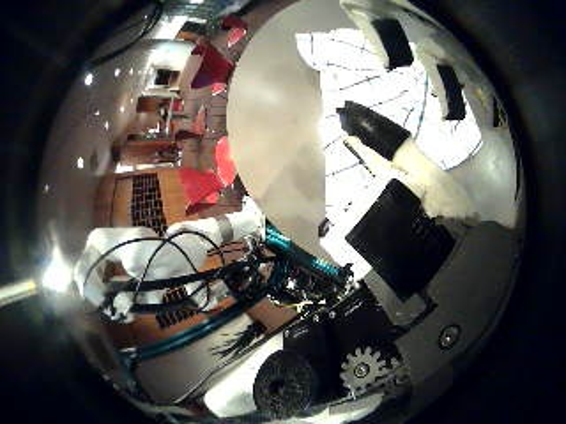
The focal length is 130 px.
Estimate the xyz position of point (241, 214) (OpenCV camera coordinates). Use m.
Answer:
(-0.145, 0.021, 0.466)

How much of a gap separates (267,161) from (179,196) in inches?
138.10

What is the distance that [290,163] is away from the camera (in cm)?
29.9

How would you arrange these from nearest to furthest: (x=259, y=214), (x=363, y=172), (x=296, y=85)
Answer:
1. (x=363, y=172)
2. (x=296, y=85)
3. (x=259, y=214)

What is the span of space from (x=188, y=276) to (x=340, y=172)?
0.35 m

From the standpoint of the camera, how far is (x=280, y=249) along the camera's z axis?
51.0 cm

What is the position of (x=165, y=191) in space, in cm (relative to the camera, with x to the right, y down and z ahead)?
(-285.6, -41.8, 263.6)

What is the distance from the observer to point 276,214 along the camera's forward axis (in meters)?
0.35

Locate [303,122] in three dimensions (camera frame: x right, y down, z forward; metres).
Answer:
(0.044, -0.184, 0.259)

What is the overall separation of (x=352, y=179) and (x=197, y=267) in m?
0.39

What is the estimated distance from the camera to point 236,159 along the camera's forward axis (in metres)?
0.43

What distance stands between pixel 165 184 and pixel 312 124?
3.91 meters

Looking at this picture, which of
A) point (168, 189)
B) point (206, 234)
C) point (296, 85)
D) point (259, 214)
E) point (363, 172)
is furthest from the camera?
point (168, 189)

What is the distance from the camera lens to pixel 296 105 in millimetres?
259

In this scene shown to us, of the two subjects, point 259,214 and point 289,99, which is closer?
point 289,99

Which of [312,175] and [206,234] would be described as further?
[206,234]

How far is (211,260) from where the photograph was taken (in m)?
2.48

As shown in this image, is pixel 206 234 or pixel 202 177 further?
pixel 202 177

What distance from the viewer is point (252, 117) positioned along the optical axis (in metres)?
0.35

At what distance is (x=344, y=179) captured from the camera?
0.705 ft

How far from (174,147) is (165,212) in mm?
2154

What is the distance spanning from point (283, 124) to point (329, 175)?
0.567ft

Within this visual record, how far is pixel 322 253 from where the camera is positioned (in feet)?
0.94
